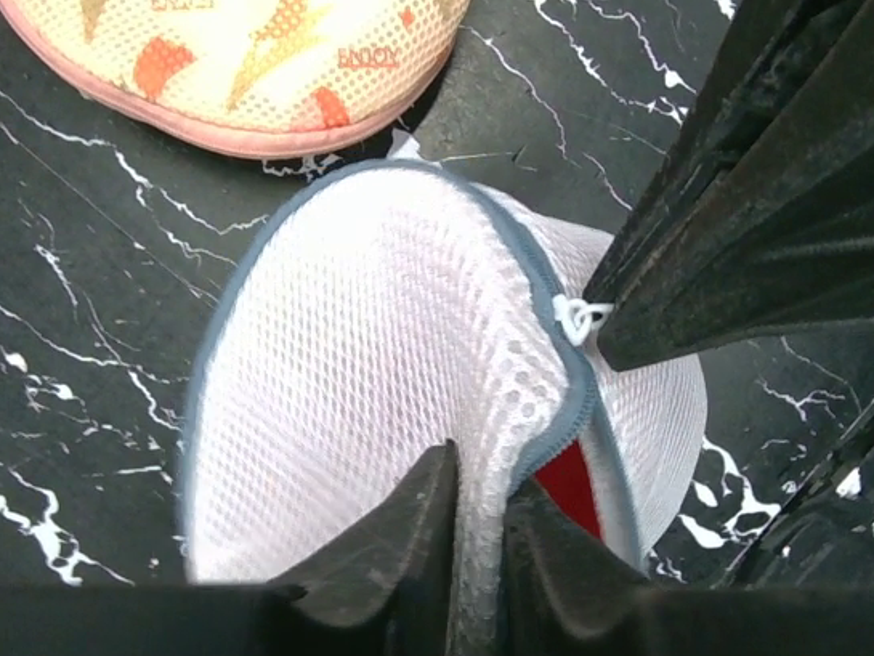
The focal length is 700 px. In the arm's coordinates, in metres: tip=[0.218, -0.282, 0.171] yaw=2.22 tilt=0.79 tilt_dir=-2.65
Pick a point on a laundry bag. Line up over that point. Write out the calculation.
Laundry bag: pixel (400, 339)
Going straight down, the gripper lands at: (428, 386)
Offset right in the image ≈ -0.016 m
Offset up in the image ≈ 0.027 m
Image right, in the arm's axes = (cos(yaw), sin(yaw)) = (cos(2.22), sin(2.22)) = (-0.605, 0.797)
Image up, in the arm's axes = (-sin(yaw), cos(yaw)) = (-0.797, -0.605)
Move = offset right × image right + offset up × image up = -0.016 × (-0.605, 0.797) + 0.027 × (-0.797, -0.605) = (-0.012, -0.029) m
Target = tip + move = (0.218, -0.282) + (-0.012, -0.029) = (0.206, -0.311) m
Length of the move = √((-0.012)² + (-0.029)²) = 0.031 m
Lined up before moving (within 0.02 m)? 0.031 ≥ 0.02, so no
